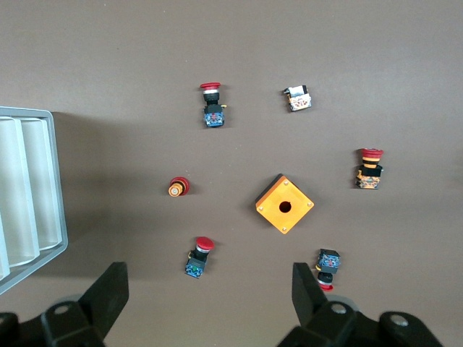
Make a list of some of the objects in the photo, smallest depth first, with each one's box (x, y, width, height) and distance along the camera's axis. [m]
1. gray plastic tray: [0, 106, 68, 188]; 0.497 m
2. blue toy figure: [200, 82, 26, 45]; 0.506 m
3. yellow block: [255, 175, 59, 59]; 0.509 m
4. red cylindrical object: [170, 176, 20, 20]; 0.548 m
5. blue toy figure: [185, 236, 29, 42]; 0.561 m

